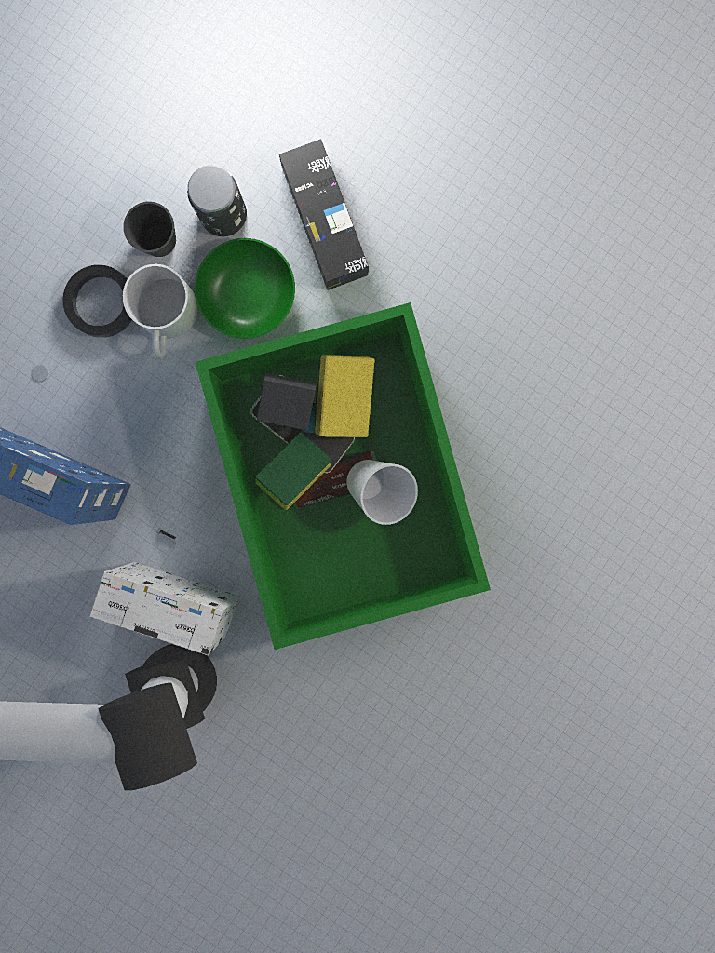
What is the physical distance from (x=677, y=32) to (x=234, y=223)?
72.1 cm

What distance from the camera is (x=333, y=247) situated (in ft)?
5.51

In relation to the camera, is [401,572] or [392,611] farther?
[401,572]

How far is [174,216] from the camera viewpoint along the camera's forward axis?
1747 mm

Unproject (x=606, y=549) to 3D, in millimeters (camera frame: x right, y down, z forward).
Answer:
(369, 108, 1741)

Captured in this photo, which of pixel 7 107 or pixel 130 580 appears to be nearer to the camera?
pixel 130 580

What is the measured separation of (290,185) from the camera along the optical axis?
1.69m

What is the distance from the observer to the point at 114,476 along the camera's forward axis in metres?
1.74

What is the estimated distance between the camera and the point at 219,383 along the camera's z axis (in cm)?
168.2

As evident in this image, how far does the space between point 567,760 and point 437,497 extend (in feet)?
1.43

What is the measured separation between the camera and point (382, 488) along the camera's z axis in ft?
5.55

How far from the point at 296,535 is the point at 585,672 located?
1.551 feet

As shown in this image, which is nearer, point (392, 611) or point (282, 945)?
point (392, 611)

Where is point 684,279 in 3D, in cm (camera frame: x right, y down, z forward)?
(48.6, -29.3, 174.6)

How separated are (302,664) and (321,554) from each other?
16.7 centimetres

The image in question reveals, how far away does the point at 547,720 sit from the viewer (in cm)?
173.8

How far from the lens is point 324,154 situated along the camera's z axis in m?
1.68
